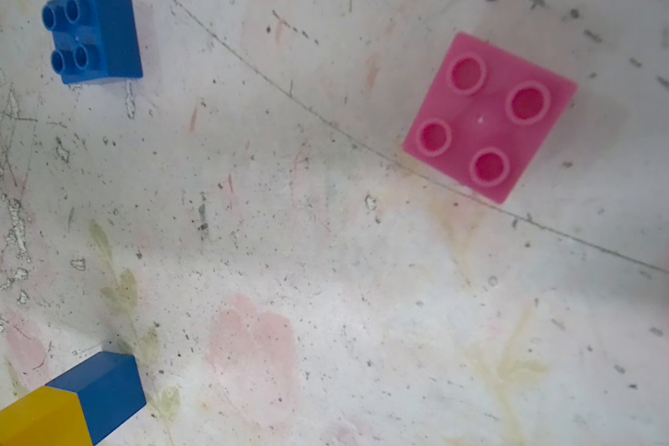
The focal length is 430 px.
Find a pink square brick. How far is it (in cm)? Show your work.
Pixel: (494, 104)
Edge pixels: (429, 89), (541, 145)
Span in pixels = sqrt((541 - 429)**2 + (145 - 89)**2) = 125 px
Real span ~ 3.1 cm
Depth = focal length * real span / span in pixels = 430 * 3.1 / 125 = 10.7 cm
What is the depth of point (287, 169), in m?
0.168
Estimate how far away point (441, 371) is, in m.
0.159
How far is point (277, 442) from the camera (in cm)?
21.4
